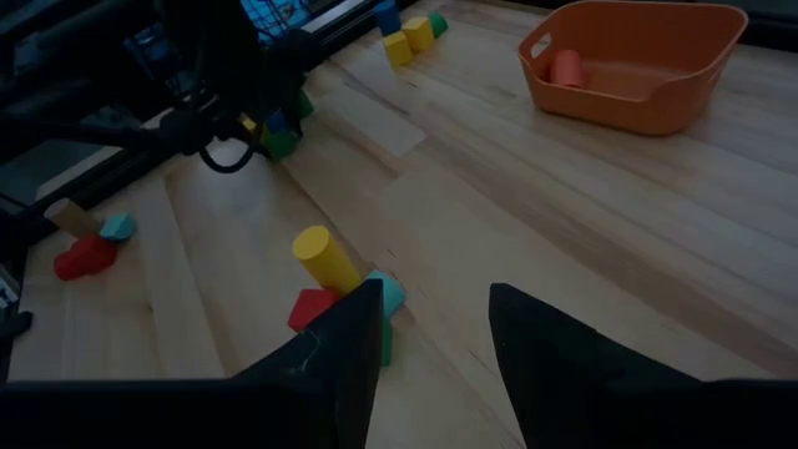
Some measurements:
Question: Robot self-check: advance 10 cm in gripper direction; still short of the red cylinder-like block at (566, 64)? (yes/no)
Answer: yes

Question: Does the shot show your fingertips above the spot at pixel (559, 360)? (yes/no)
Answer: Yes.

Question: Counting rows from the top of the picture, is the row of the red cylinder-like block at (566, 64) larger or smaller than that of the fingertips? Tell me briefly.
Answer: The row number is smaller for the red cylinder-like block at (566, 64).

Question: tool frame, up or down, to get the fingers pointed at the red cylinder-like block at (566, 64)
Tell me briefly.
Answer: It's up.

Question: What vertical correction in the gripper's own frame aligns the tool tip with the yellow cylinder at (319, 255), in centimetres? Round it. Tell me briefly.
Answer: It's 6 cm down.

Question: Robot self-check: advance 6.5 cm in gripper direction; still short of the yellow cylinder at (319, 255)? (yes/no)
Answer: yes

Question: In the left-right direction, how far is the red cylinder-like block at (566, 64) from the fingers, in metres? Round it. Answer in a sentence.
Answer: Compared with the fingertips, the red cylinder-like block at (566, 64) sits off to the side by 0.14 m to the right.

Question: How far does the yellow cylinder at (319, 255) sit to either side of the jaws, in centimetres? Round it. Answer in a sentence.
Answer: The side offset from the fingertips to the yellow cylinder at (319, 255) works out to 7 cm to the left.

